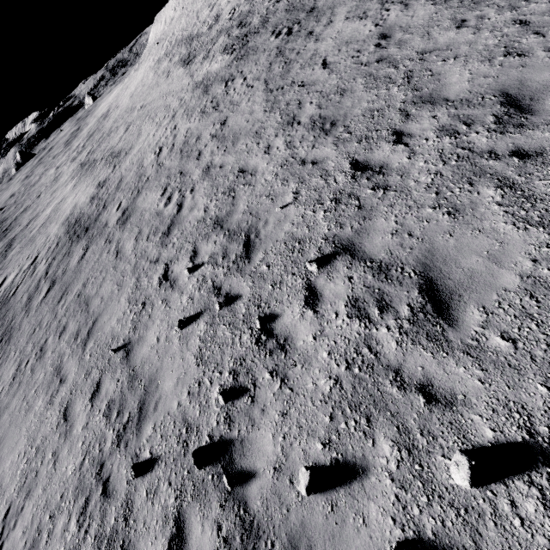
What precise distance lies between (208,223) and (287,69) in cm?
815

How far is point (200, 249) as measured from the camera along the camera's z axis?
7.70 metres

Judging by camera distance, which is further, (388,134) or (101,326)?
(101,326)

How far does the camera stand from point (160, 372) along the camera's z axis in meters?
5.94

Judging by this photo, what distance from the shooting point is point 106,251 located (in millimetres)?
11297

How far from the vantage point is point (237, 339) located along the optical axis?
5.36m

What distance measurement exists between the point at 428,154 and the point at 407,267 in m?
2.62

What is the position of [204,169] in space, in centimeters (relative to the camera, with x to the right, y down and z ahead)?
(-266, -399, 1043)

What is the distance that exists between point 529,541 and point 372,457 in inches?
55.8

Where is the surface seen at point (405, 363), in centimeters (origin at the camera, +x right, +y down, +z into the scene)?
(175, 120, 370)

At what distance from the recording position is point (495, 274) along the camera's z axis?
12.2ft

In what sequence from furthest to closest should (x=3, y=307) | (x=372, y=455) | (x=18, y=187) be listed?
(x=18, y=187)
(x=3, y=307)
(x=372, y=455)

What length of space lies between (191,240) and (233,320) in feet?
12.0

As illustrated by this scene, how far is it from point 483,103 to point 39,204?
37.4 m

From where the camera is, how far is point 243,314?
5613mm

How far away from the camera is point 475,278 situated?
12.5 feet

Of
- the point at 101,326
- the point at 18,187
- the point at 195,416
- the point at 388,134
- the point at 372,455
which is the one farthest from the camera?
the point at 18,187

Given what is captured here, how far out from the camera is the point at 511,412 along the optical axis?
296 cm

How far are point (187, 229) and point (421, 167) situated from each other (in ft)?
21.6

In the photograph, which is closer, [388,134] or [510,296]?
[510,296]

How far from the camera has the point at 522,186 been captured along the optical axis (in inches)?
164

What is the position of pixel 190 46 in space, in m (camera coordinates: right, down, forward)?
(-8.56, -23.06, 27.80)

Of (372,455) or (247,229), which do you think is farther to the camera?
(247,229)
